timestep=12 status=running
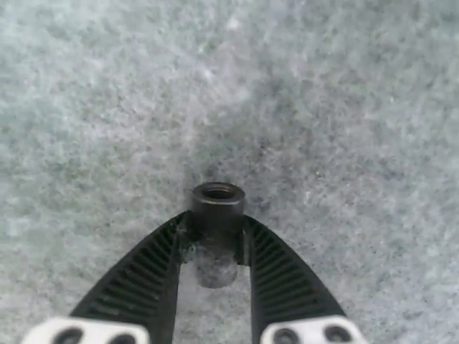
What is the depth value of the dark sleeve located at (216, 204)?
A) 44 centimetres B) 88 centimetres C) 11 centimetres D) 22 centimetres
C
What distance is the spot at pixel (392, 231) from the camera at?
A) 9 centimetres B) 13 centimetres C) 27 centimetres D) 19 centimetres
B
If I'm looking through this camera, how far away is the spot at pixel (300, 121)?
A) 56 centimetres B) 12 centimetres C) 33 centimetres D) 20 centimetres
B
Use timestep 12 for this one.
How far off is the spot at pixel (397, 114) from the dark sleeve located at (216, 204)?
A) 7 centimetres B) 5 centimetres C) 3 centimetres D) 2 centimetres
A
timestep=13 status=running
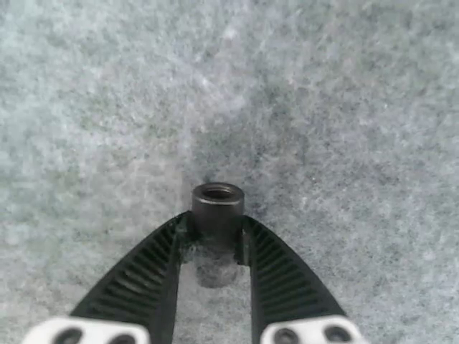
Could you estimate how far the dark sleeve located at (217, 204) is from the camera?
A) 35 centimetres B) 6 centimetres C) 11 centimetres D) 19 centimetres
C
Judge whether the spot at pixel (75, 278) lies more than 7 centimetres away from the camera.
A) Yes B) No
A
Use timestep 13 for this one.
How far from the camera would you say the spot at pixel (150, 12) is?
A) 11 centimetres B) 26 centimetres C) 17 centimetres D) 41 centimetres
A
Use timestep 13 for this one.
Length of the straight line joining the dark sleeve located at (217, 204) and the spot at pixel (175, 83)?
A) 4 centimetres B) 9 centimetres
A
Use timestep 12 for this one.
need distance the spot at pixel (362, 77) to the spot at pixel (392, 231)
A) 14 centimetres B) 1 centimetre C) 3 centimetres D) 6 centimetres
D
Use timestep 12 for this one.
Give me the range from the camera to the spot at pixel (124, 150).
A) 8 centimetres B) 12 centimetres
B
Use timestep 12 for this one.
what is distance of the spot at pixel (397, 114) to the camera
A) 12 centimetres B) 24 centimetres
A
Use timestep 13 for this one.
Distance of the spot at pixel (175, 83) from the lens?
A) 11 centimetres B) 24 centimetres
A
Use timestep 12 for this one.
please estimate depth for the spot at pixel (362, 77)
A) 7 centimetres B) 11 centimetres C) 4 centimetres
B
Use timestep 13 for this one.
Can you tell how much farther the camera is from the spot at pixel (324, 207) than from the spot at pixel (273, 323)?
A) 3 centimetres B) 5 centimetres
B
